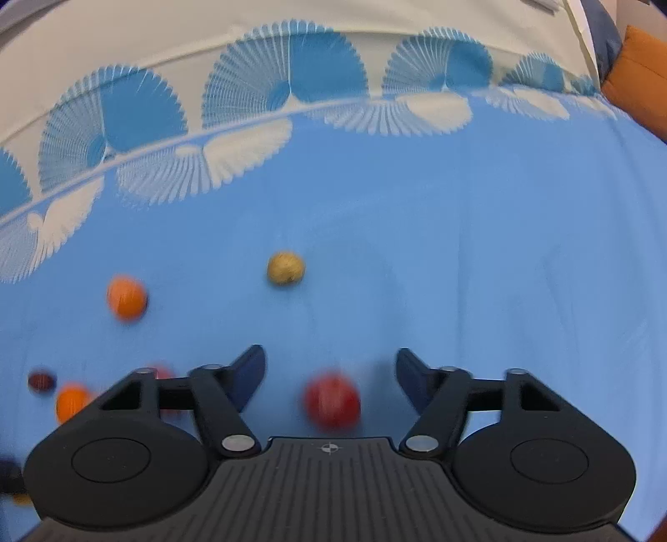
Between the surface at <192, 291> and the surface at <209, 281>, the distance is 1.5 centimeters.
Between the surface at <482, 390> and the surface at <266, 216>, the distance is 23.8 centimeters.
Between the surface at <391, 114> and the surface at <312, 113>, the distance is 11.8 centimeters.
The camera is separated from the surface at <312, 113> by 42.3 centimeters.
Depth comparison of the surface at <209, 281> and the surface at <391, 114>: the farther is the surface at <391, 114>.
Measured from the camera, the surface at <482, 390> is 8.1 centimeters away.
